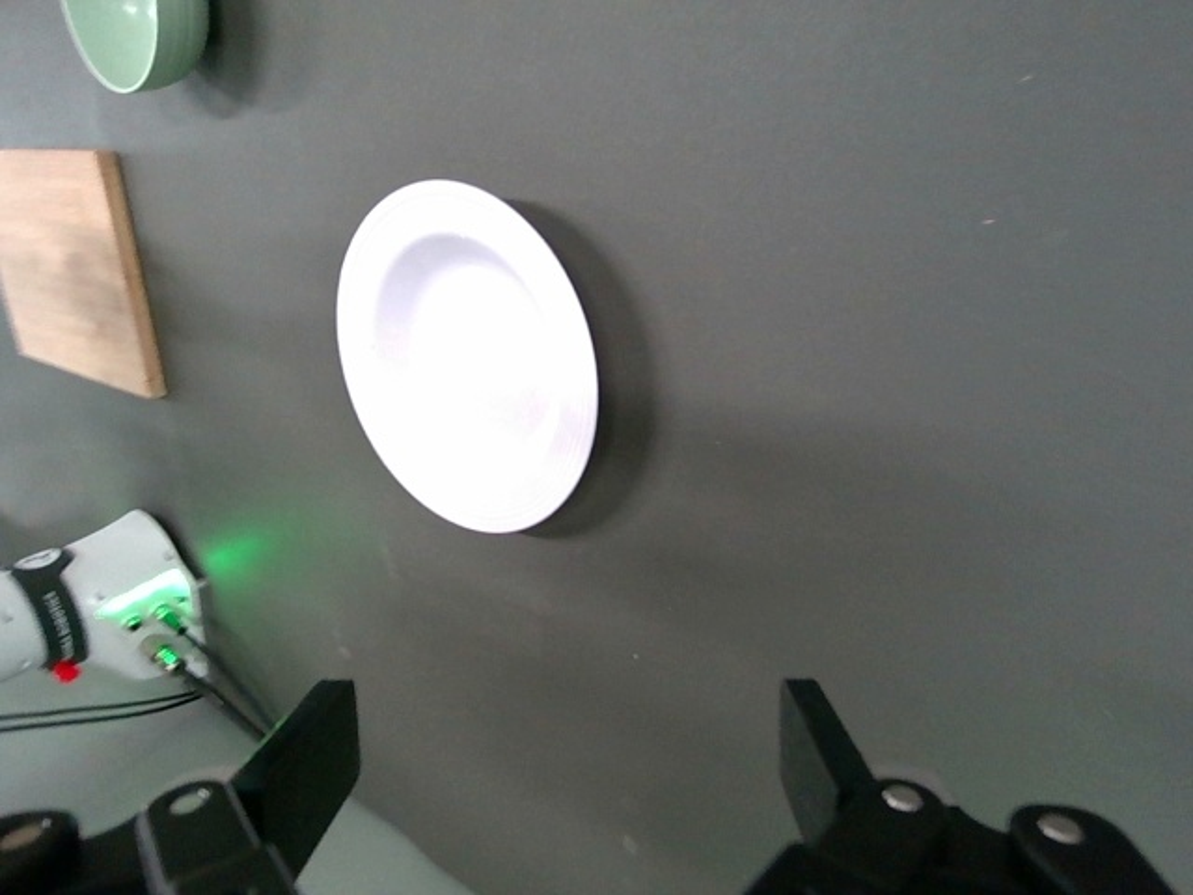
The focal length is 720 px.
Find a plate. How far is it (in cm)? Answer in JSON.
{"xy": [468, 357], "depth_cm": 47.4}
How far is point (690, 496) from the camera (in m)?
0.417
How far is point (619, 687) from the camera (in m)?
0.493
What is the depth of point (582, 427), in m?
0.406
